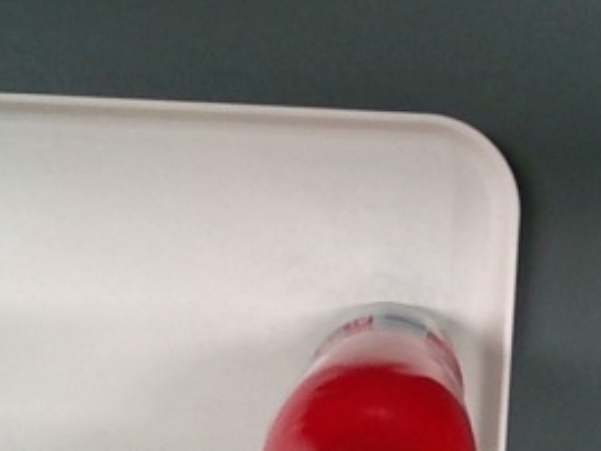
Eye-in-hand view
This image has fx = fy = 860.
less depth (pixel 86,231 vs pixel 318,409) - pixel 318,409
depth to pixel 575,126 - 12.5 inches
3D dist pixel 251,16 to pixel 269,248 - 3.5 inches
pixel 251,16 z-depth - 13.0 inches
pixel 432,233 distance from lens - 12.7 inches
pixel 269,248 depth value - 12.9 inches
pixel 1,331 z-depth - 13.3 inches
